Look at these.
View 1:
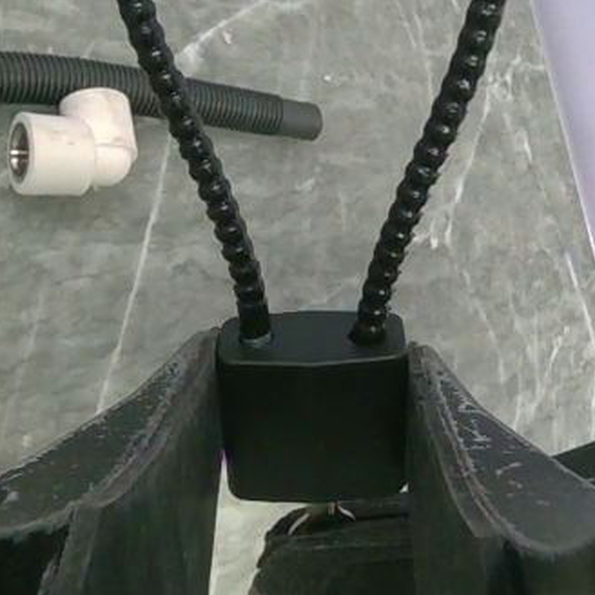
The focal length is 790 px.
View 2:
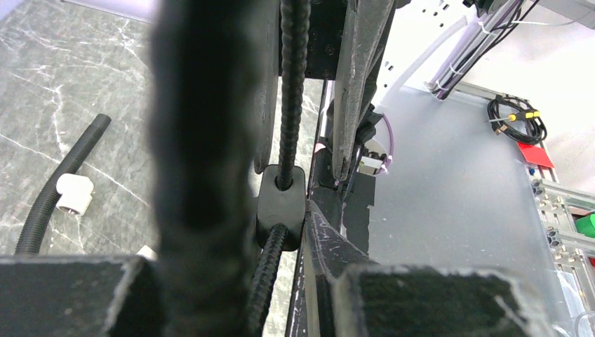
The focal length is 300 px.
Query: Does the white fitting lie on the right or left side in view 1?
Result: left
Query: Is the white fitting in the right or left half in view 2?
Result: left
